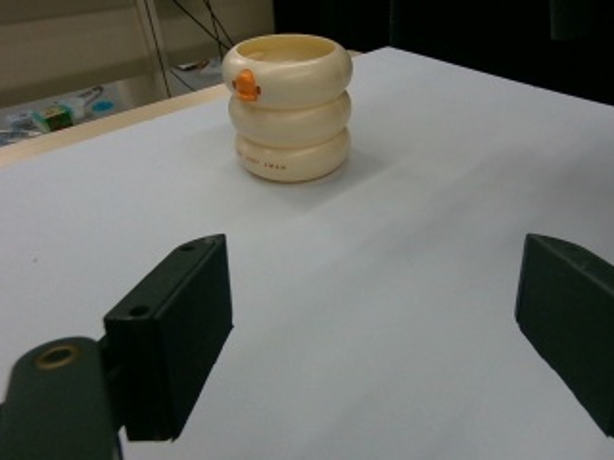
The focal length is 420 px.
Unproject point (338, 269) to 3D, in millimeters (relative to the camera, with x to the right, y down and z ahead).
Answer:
(21, 26, 275)

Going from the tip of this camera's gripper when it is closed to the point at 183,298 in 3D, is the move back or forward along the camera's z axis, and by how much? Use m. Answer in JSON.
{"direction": "back", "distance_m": 0.035}

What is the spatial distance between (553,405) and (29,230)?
357 millimetres

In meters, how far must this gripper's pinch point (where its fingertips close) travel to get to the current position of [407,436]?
0.119

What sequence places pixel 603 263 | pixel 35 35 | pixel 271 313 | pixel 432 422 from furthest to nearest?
pixel 35 35, pixel 271 313, pixel 432 422, pixel 603 263

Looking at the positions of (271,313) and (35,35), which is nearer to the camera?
(271,313)

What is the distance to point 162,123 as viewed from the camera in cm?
46.2

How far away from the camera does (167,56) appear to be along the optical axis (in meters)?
1.623

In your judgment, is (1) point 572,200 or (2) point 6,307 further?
(1) point 572,200

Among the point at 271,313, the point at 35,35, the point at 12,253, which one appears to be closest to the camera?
the point at 271,313

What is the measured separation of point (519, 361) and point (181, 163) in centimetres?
31.7

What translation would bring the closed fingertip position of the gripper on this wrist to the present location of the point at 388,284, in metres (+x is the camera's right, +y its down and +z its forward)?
(0.033, 0.027, 0.149)

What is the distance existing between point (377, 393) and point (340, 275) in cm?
8.5

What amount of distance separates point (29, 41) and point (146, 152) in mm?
1295

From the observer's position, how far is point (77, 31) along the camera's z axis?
1.422m

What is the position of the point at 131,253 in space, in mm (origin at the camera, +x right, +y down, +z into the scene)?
(-119, 17, 295)

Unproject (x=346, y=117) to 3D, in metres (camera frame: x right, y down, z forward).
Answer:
(0.033, -0.093, 0.346)

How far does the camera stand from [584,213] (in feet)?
1.017

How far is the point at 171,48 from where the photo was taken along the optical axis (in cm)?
161.2

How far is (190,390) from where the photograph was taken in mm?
79

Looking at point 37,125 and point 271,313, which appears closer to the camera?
point 271,313

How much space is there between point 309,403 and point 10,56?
62.91 inches

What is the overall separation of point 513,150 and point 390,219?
0.174 m

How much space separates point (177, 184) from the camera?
364mm

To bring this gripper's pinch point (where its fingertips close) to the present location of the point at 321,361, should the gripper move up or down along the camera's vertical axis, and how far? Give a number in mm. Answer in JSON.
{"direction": "down", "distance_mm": 62}

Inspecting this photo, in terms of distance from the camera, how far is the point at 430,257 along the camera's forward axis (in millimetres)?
280

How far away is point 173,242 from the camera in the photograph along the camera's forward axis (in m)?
0.303
